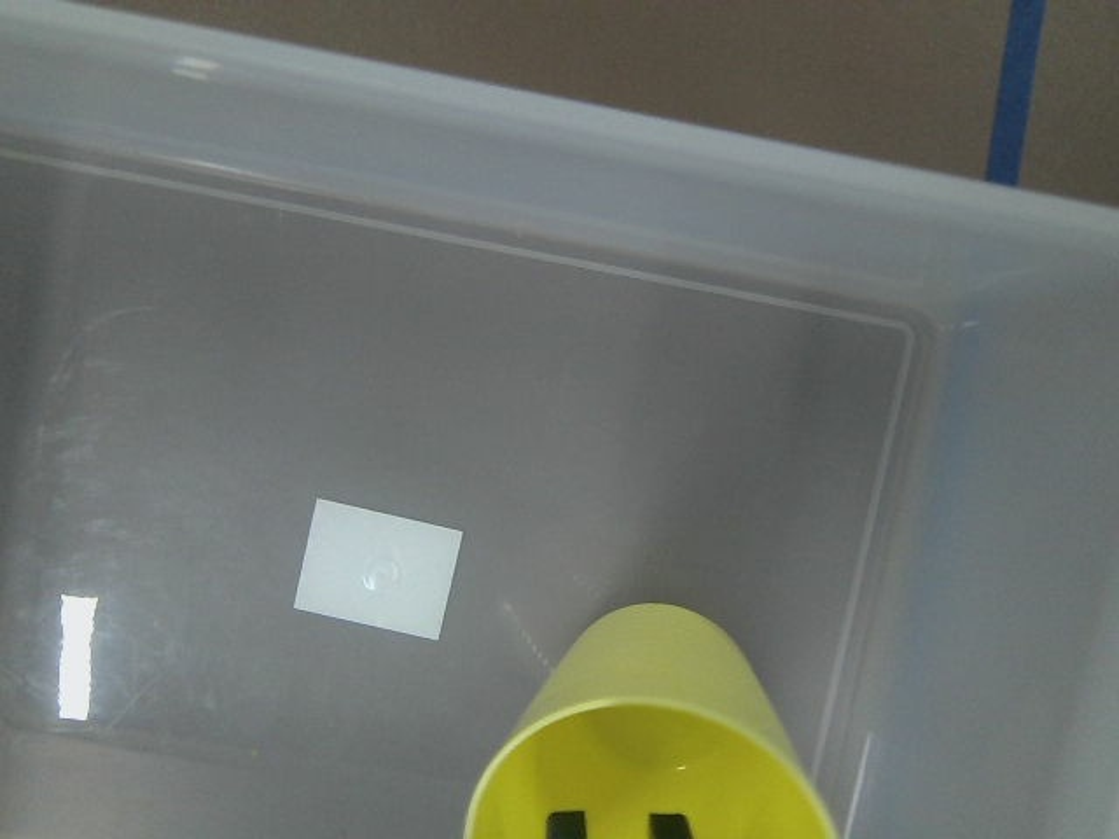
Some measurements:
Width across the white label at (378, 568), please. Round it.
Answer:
0.04 meters
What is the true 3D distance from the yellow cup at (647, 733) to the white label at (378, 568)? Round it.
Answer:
0.09 meters
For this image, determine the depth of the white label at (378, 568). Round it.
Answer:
0.25 meters
